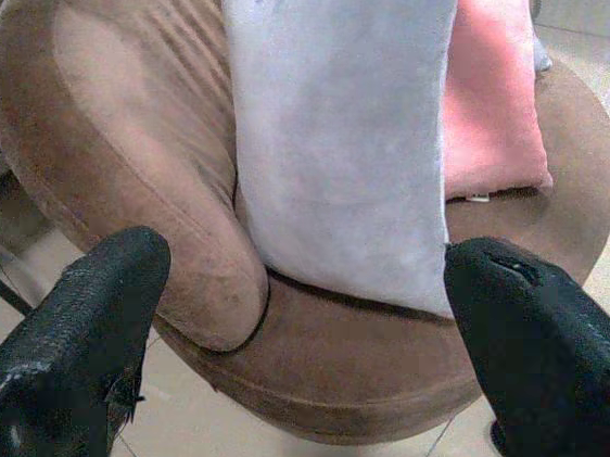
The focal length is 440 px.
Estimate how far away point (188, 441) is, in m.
0.815
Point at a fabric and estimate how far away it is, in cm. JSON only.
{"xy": [339, 56], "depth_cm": 34.3}
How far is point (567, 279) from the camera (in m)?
0.074
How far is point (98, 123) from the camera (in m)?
0.418
